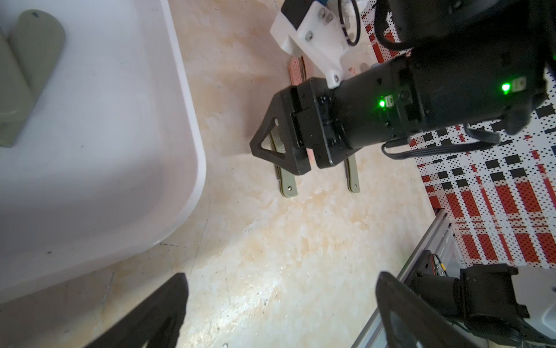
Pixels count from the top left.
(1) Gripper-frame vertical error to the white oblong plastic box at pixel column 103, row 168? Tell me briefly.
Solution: You'd move 22 millimeters up.
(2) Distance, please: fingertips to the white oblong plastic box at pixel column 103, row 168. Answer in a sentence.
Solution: The white oblong plastic box at pixel column 103, row 168 sits 157 millimeters from the gripper's fingertips.
